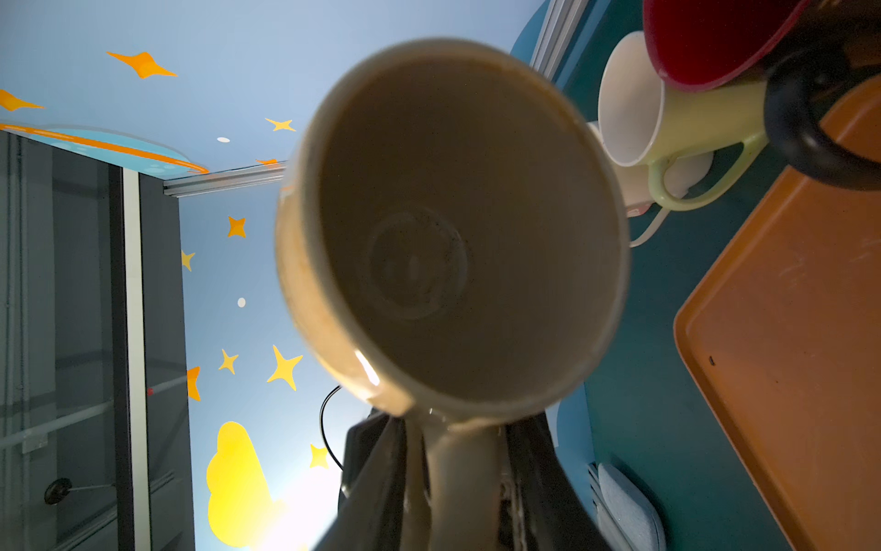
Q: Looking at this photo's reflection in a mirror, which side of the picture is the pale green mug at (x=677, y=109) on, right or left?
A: left
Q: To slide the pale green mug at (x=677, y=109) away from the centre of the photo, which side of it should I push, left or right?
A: left
